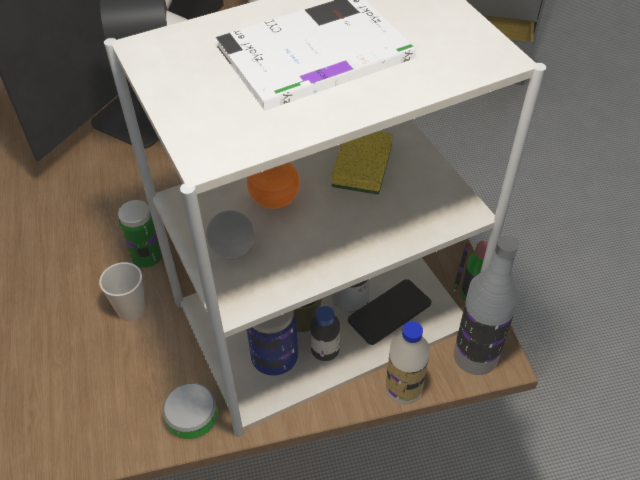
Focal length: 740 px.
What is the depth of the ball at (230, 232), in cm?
100.8
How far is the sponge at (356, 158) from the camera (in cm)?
114.8
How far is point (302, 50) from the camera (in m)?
0.880
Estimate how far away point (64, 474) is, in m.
1.144
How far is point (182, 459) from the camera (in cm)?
115.8
